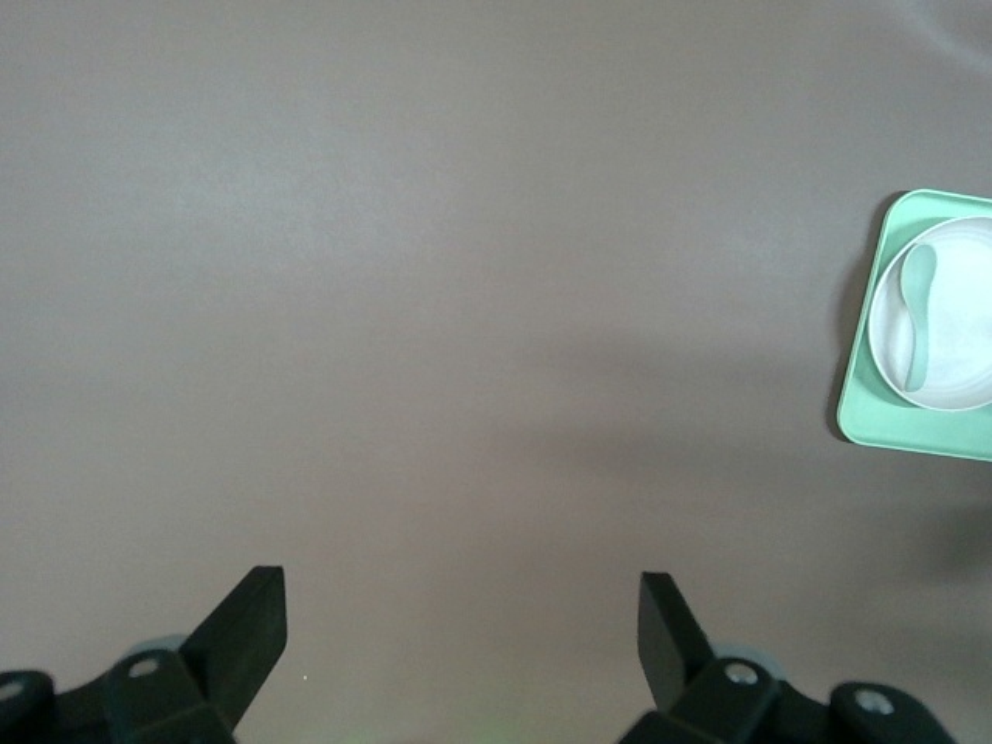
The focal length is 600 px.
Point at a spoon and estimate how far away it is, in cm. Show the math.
Position in the image: (921, 259)
Edge pixels: (918, 245), (918, 389)
Span in pixels = 389 − 245 = 144 px
Physical span ≈ 15.0 cm
Depth = focal length × physical span ÷ span in pixels = 600 × 15.0 ÷ 144 = 62.5 cm
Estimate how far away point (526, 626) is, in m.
0.667
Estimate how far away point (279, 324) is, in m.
0.599
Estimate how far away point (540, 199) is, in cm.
59.0
